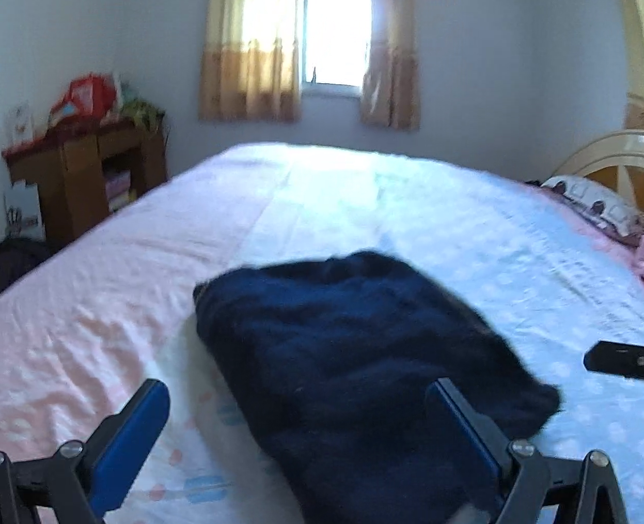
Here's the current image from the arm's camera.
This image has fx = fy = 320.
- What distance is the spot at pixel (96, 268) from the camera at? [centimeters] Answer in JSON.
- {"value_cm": 43.1}
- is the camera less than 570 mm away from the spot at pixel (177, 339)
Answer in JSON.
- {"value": true}
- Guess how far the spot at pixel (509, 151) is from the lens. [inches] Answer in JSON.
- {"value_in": 80.5}
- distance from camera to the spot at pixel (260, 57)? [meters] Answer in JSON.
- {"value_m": 1.869}
